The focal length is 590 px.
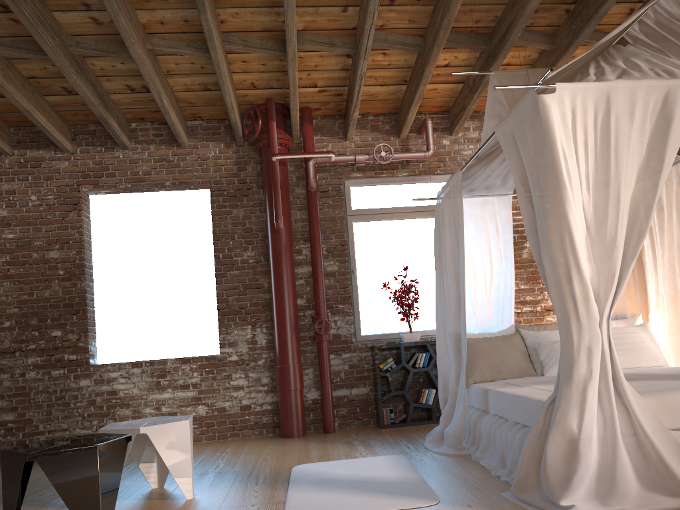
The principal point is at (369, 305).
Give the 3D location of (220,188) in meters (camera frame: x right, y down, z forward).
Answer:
(-1.58, -1.24, 6.20)

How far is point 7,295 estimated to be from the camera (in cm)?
589

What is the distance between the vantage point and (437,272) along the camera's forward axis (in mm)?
4985

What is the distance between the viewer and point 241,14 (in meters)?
4.49

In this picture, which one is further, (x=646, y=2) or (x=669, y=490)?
(x=646, y=2)

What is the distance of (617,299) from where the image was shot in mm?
2884

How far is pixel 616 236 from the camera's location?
289 centimetres

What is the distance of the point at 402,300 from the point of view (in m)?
6.01

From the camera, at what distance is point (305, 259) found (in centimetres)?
624

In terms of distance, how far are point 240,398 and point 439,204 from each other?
2.89 m

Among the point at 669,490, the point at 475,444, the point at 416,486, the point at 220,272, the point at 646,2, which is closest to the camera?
the point at 669,490

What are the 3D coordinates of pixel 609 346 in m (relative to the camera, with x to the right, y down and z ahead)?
(1.21, 0.20, 2.94)

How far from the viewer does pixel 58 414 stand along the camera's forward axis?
5.87 m

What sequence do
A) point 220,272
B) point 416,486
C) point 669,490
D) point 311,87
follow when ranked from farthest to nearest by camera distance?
point 220,272 > point 311,87 > point 416,486 > point 669,490

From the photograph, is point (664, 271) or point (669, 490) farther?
point (664, 271)

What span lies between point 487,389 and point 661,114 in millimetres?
2122

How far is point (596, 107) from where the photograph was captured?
116 inches

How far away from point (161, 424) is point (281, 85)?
11.5 ft

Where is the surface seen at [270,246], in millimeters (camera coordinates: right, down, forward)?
(-1004, -599, 5952)

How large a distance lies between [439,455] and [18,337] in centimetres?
439

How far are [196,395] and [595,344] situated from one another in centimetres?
435

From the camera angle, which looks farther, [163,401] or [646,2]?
[163,401]

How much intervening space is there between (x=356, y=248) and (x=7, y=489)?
416 cm
